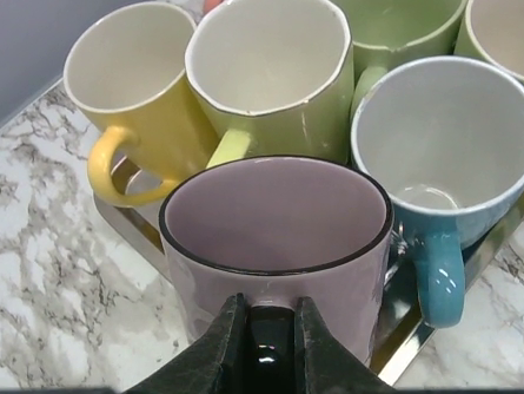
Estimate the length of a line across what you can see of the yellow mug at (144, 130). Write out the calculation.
Physical size ≈ 11.4 cm
Endpoints: (120, 8), (158, 200)
Apparent size = sqrt((158 - 120)^2 + (200 - 8)^2) = 196 px
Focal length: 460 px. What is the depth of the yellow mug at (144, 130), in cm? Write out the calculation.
Distance = focal length * physical size / apparent size = 460 * 11.4 / 196 = 26.8 cm
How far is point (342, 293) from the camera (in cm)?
15.8
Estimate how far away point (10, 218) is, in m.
0.357
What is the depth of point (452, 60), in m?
0.210
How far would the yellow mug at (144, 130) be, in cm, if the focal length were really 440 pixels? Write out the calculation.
Distance = focal length * physical size / apparent size = 440 * 11.4 / 196 = 25.6 cm
